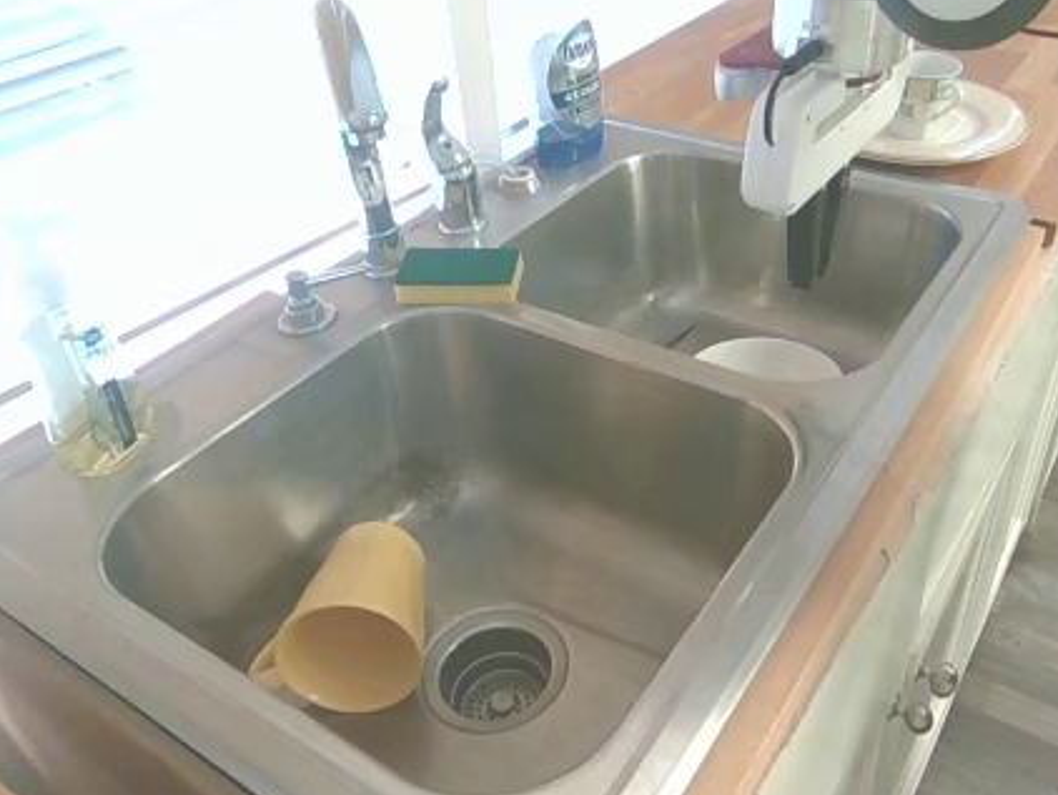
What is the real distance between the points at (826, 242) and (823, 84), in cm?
16.4
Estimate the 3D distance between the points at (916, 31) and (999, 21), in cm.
4.4
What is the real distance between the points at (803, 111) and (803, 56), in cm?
3.7
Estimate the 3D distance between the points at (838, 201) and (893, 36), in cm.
14.2
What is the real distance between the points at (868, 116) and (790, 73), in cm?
13.3
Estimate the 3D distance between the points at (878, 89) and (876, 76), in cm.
5.7
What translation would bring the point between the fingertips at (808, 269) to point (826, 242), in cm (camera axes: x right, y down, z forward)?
1.3, -2.1, -0.4
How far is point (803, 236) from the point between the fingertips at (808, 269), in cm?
5.1
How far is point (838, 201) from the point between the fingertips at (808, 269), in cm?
5.8
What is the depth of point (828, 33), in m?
0.613
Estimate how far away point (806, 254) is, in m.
0.719
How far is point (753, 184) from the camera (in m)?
0.626
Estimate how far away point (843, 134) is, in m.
0.669
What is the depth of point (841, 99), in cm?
64.4
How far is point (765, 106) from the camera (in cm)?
59.2
